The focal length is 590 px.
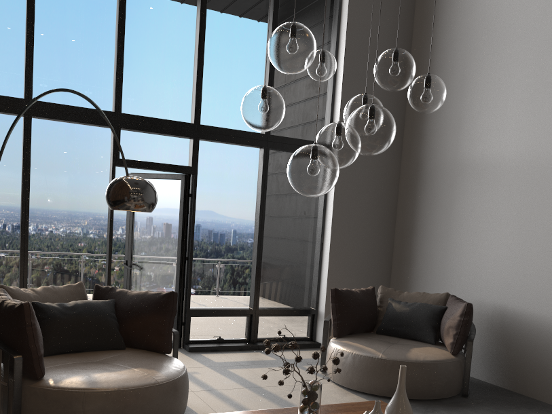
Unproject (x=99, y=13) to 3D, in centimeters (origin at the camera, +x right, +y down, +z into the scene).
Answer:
(-179, -195, 635)

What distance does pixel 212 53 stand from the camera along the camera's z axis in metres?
6.88

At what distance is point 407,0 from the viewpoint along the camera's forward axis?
25.3 ft

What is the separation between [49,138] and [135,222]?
4.70 feet

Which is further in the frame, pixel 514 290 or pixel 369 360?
pixel 514 290

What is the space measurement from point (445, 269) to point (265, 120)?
426cm

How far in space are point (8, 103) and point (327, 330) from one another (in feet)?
12.5

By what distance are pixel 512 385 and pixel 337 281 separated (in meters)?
2.38

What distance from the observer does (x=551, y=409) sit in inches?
203

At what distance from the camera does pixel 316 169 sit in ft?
8.67

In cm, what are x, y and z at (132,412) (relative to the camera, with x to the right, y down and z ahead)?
(-92, 132, 367)

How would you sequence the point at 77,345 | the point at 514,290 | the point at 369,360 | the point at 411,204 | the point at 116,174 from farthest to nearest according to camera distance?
the point at 116,174
the point at 411,204
the point at 514,290
the point at 369,360
the point at 77,345

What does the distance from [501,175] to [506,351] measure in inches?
70.6

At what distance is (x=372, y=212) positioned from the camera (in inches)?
296

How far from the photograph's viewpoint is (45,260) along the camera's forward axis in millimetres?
6073

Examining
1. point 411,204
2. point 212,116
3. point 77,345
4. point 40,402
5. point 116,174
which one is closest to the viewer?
point 40,402

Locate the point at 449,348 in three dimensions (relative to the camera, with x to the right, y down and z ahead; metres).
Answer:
(1.62, 1.31, 5.42)

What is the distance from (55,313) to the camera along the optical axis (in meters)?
4.31

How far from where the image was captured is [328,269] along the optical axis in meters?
7.24

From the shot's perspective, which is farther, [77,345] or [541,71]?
[541,71]

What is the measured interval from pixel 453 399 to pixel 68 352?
3376mm

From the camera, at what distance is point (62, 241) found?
615 centimetres

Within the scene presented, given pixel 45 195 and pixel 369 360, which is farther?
pixel 45 195
